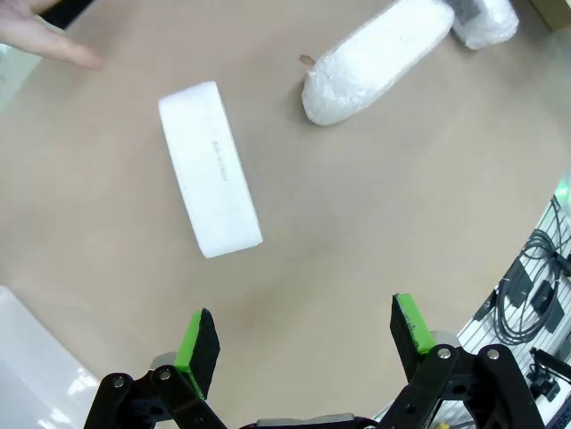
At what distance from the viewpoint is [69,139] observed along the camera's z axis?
27.9 cm

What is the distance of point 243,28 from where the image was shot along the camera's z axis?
0.289 metres

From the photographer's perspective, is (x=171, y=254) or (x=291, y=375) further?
(x=291, y=375)

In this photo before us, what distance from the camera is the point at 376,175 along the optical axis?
12.51 inches

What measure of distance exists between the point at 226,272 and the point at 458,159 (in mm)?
281

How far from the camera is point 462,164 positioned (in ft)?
1.075

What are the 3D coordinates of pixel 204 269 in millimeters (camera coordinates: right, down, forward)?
(-78, 50, 309)

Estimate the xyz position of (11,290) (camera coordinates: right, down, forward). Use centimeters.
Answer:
(-33.1, 8.7, 28.3)

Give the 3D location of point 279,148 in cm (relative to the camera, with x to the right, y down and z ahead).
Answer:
(-0.4, -6.6, 30.5)

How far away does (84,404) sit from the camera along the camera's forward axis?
1.002 ft

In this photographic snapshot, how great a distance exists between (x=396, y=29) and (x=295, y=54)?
0.108 metres

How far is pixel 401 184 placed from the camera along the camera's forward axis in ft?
1.056

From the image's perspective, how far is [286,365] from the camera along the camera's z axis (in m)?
0.329

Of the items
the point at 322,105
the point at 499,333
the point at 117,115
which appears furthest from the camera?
the point at 499,333

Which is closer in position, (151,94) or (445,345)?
(445,345)

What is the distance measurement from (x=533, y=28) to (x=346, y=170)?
1.321 ft

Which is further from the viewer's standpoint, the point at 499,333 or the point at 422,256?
the point at 499,333

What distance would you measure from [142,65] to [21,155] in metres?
0.173

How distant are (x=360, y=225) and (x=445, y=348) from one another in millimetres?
232

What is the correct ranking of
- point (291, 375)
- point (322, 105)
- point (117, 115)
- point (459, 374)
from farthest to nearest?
point (291, 375) > point (117, 115) > point (322, 105) > point (459, 374)

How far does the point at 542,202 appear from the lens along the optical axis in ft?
1.145

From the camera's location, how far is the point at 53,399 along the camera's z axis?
302mm

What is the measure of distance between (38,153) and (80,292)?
160 millimetres
